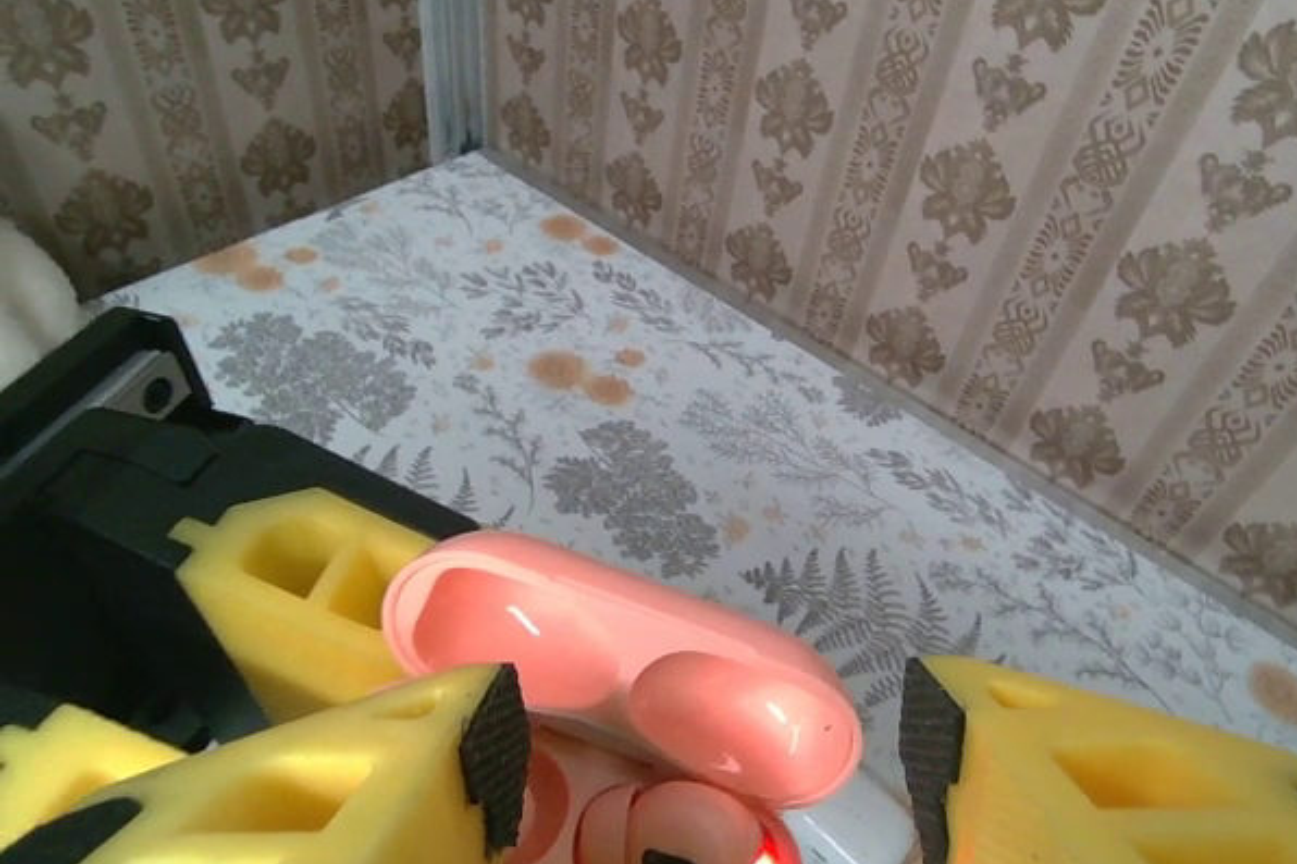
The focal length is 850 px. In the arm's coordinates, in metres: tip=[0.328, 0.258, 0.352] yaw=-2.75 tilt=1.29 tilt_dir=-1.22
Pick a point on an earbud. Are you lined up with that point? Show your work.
Earbud: pixel (669, 838)
Spot straight below the gripper: (695, 763)
Gap right in the picture ~ -0.001 m
Gap up in the picture ~ -0.006 m
Picture right, in the arm's axes = (cos(yaw), sin(yaw)) = (cos(-2.75), sin(-2.75)) = (-0.924, -0.382)
Picture up, in the arm's axes = (-sin(yaw), cos(yaw)) = (0.382, -0.924)
Move = gap right * picture right + gap up * picture up = -0.001 * (-0.924, -0.382) + (-0.006) * (0.382, -0.924) = (-0.001, 0.006) m
New position = tip + move = (0.328, 0.258) + (-0.001, 0.006) = (0.327, 0.264) m
Distance to move = sqrt((-0.001)**2 + 0.006**2) = 0.006 m
Lined up (within 0.02 m)? 0.006 < 0.02, so yes
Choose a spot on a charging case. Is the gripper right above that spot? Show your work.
Charging case: pixel (640, 669)
Spot straight below the gripper: (695, 763)
Gap right in the picture ~ -0.007 m
Gap up in the picture ~ 0.008 m
Picture right, in the arm's axes = (cos(yaw), sin(yaw)) = (cos(-2.75), sin(-2.75)) = (-0.924, -0.382)
Picture up, in the arm's axes = (-sin(yaw), cos(yaw)) = (0.382, -0.924)
Move = gap right * picture right + gap up * picture up = -0.007 * (-0.924, -0.382) + 0.008 * (0.382, -0.924) = (0.010, -0.005) m
New position = tip + move = (0.328, 0.258) + (0.010, -0.005) = (0.338, 0.253) m
Distance to move = sqrt(0.010**2 + (-0.005)**2) = 0.011 m
Lined up (within 0.02 m)? 0.011 < 0.02, so yes
